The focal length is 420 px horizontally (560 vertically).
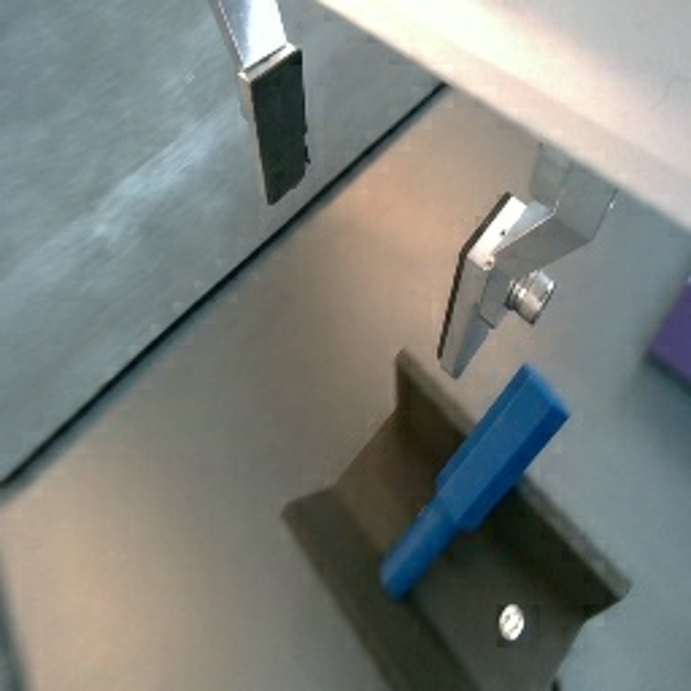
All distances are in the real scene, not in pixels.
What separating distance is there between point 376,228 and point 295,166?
18.1 cm

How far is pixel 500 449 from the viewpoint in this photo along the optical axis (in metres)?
0.167

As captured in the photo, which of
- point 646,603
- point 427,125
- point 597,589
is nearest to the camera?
point 597,589

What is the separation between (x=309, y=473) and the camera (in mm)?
248

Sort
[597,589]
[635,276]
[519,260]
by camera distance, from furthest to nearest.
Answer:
[635,276] > [597,589] > [519,260]

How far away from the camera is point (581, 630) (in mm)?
197

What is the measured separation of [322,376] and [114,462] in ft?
0.456

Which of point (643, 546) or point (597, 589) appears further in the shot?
point (643, 546)

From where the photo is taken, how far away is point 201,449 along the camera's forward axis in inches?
10.40

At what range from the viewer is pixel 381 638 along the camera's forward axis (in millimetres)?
175

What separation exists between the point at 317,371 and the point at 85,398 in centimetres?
15.7

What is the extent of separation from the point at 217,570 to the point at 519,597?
0.157 m

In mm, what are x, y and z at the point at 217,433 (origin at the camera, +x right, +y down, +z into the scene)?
(-77, 42, 267)

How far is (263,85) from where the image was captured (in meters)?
0.126

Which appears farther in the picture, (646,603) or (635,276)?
(635,276)

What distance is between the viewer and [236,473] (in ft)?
0.833

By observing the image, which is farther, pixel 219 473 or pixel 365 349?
pixel 365 349

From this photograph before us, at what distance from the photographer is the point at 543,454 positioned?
0.235 meters

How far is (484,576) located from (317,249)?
0.204 metres

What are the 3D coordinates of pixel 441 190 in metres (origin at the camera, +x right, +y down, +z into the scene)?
(0.082, -0.092, 0.334)

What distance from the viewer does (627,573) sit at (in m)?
0.205

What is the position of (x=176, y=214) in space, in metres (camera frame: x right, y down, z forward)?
(-0.116, -0.071, 0.303)

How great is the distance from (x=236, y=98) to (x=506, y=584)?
301mm
